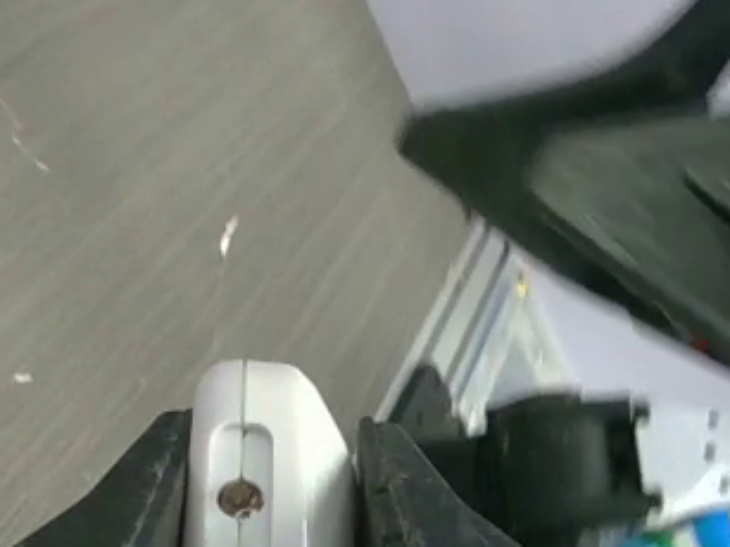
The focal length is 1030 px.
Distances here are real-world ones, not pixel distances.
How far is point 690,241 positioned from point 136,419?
29.8cm

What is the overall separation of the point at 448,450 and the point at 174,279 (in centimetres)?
19.2

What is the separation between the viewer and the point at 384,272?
0.69 meters

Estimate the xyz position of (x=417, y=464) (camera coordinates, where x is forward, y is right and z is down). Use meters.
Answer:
(0.116, 0.006, 0.022)

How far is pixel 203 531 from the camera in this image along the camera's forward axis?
0.11 m

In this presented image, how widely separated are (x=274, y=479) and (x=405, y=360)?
57.2cm

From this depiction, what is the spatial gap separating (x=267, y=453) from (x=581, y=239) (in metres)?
0.11

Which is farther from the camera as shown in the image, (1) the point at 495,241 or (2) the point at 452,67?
(1) the point at 495,241

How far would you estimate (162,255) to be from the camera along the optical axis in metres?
0.50

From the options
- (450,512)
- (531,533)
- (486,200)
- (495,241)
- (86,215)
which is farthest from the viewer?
(495,241)

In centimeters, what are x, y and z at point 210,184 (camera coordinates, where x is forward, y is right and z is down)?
(54.4, -8.3, -4.7)

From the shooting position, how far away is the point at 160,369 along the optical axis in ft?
1.56

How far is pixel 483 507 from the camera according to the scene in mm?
562

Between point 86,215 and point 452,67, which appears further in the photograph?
point 452,67

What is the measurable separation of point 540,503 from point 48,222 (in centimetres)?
28.3

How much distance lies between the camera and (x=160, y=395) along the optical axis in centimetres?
47.0

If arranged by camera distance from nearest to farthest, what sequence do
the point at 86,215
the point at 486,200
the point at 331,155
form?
the point at 486,200 < the point at 86,215 < the point at 331,155

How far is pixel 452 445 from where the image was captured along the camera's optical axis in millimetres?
590

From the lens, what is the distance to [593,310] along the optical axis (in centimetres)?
87.9

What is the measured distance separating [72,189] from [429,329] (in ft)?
1.09

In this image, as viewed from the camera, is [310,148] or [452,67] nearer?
[310,148]

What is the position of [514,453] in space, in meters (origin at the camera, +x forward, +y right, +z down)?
(0.546, 0.078, 0.095)

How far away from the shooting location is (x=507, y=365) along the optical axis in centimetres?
81.7
